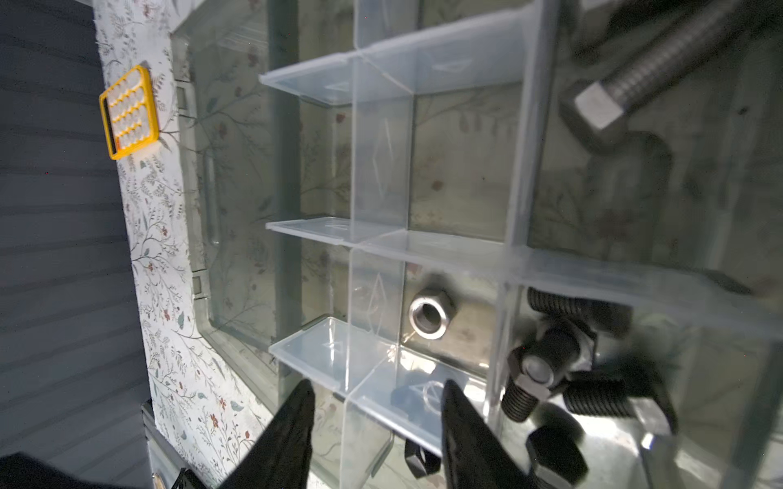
[request] Suppose a depth sensor's output is colored so far things are bright and near things are dark. Which of the long silver screw at pixel <635, 80> or the silver nut at pixel <432, 317> shows up darker?
[reply] the long silver screw
[request] From the viewpoint of someone facing the lens, which side is the silver nut at pixel <432, 317> on when compared to the long silver screw at pixel <635, 80>, left or right?
[reply] right
[request] Is pulling the long silver screw at pixel <635, 80> to the right in the photo a way to move it away from the silver nut at pixel <432, 317>?
[reply] yes
[request] If a flash went off at the camera, which object would its light reach first, the long silver screw at pixel <635, 80> or the silver nut at pixel <432, 317>?
[reply] the long silver screw
